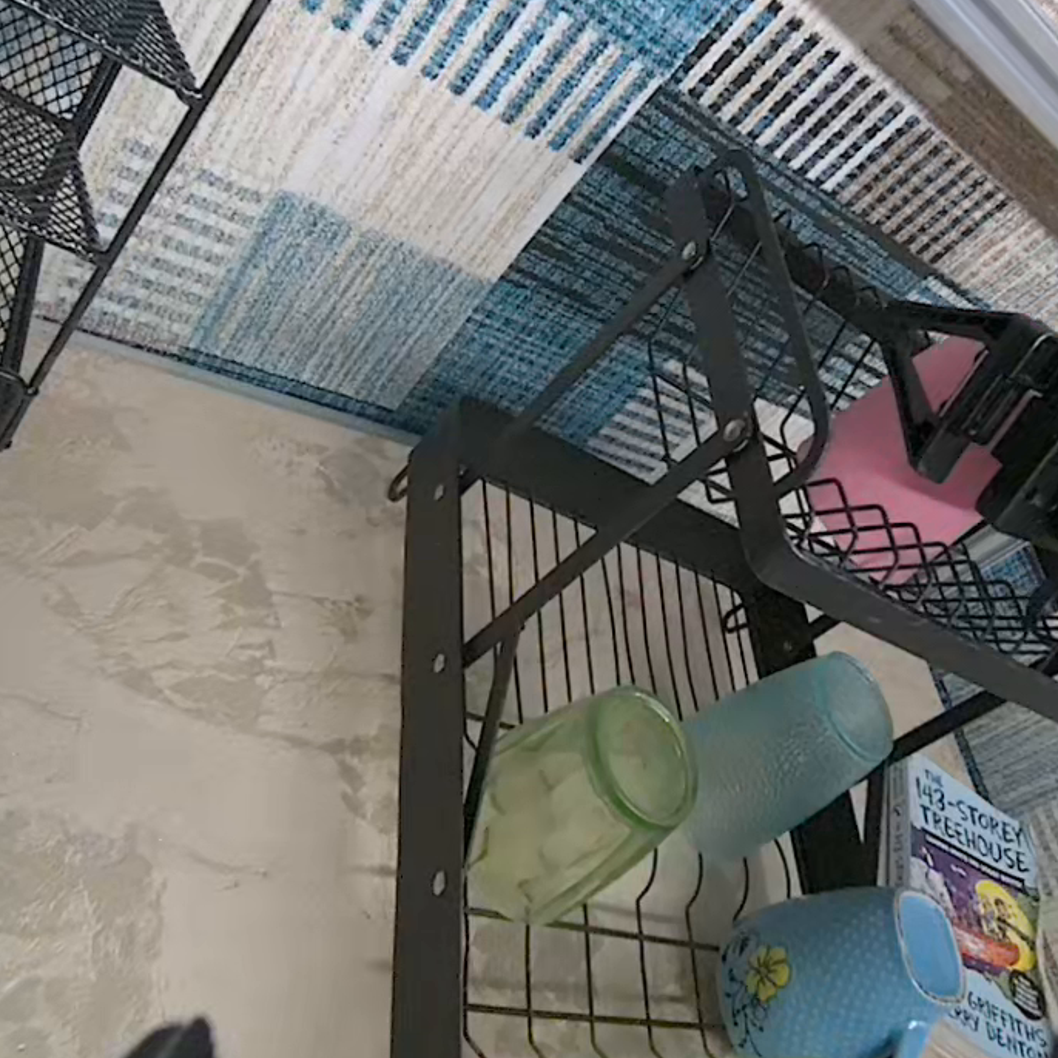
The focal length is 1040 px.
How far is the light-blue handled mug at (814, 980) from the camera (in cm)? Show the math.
Real span ≈ 10.9 cm
Opposite edges: (728, 938), (929, 1036)
Apparent span = √((929 − 728)² + (1036 − 938)²) = 224 px
Distance = focal length × real span / apparent span = 1040 × 10.9 / 224 = 50.6 cm
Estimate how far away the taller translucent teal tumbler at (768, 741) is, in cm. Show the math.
Real span ≈ 7.1 cm
Opposite edges: (738, 692), (813, 812)
Apparent span = √((813 − 738)² + (812 − 692)²) = 142 px
Distance = focal length × real span / apparent span = 1040 × 7.1 / 142 = 52.0 cm
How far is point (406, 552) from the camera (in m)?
0.576
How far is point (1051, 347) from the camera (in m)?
0.370
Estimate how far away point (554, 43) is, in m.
0.476
